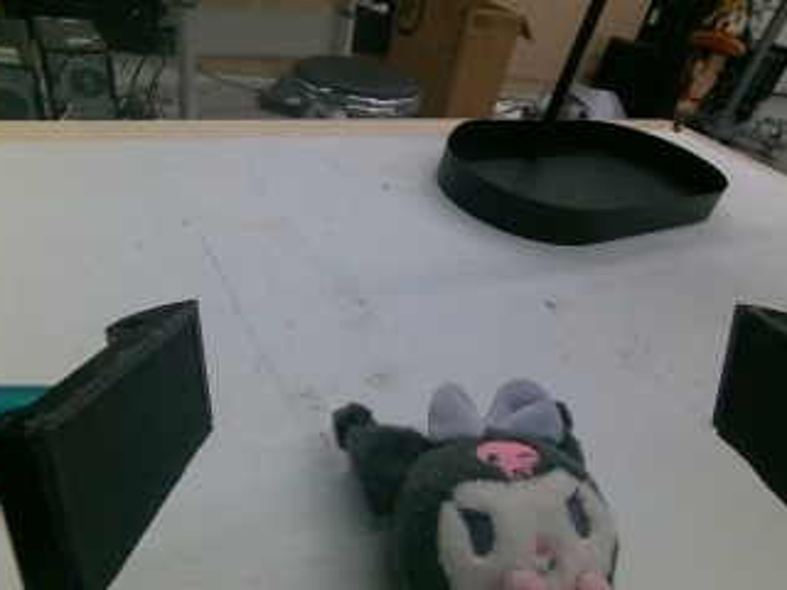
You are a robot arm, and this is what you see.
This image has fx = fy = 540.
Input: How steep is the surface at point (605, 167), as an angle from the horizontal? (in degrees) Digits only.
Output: 1
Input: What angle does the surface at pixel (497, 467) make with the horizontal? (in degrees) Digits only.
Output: 19
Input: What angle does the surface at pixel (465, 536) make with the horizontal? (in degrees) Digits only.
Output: 28
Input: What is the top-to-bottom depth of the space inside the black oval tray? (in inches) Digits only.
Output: 1.1
